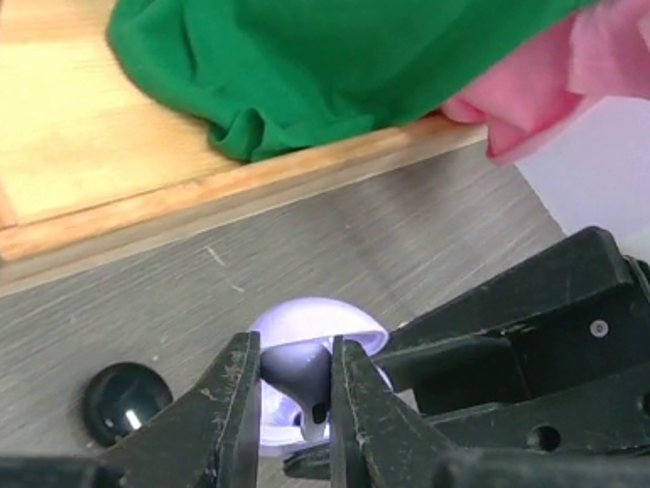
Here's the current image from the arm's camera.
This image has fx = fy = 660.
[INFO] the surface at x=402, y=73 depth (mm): 485
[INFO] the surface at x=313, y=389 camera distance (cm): 13.9
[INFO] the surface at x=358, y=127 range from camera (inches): 20.5
